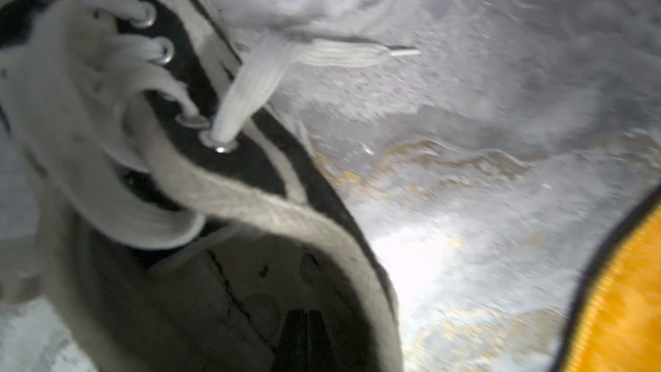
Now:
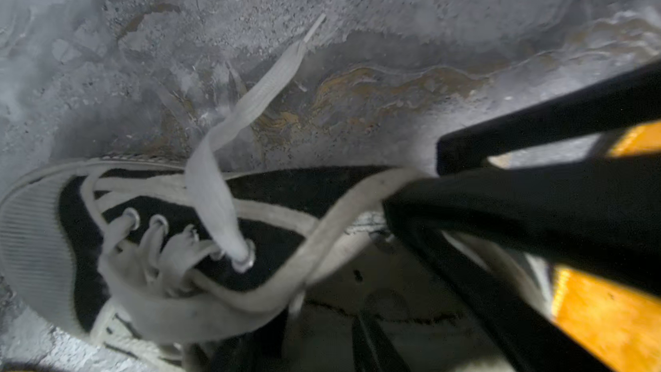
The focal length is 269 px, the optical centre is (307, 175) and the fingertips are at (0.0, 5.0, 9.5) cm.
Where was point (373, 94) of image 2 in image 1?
[433, 166]
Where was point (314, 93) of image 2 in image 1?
[379, 157]
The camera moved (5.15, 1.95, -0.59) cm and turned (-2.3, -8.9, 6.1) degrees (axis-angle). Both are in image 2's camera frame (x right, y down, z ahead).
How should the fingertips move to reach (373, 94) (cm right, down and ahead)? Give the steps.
Same point in image 1: (433, 166)
Lens distortion: small
Corrected for the turn = (433, 166) rotated by (2.3, 8.9, -6.1) degrees = (486, 137)
Disparity in x = 486 - 373 = 113 px
Pixels from centre = 486 - 307 = 179 px
Depth = (focal length · move right - pixels from centre · move ahead) / disparity = (269 · 5.15 - 179 · (-0.59)) / 113 = (1385.35 - (-105.61)) / 113 = 1490.96 / 113 = 13.2 cm
Right of the camera ≈ 3.3 cm
Down from the camera ≈ -3.8 cm
From the fingertips = (right, down, depth) - fingertips = (3.3, -3.8, 13.2) - (0.0, 5.0, 9.5) = (3.3, -8.8, 3.7) cm
Would closing now pinch that exact spot? no
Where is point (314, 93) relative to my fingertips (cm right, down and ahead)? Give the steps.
Same point in image 1: (379, 157)
Lens distortion: small
Corrected for the turn = (379, 157) rotated by (2.3, 8.9, -6.1) degrees = (423, 134)
Disparity in x = 423 - 314 = 109 px
Pixels from centre = 423 - 307 = 116 px
Depth = (focal length · move right - pixels from centre · move ahead) / disparity = (269 · 5.15 - 116 · (-0.59)) / 109 = (1385.35 - (-68.44)) / 109 = 1453.79 / 109 = 13.3 cm
Right of the camera ≈ 0.4 cm
Down from the camera ≈ -3.8 cm
From the fingertips = (right, down, depth) - fingertips = (0.4, -3.8, 13.3) - (0.0, 5.0, 9.5) = (0.4, -8.8, 3.8) cm
Would closing now pinch that exact spot? no
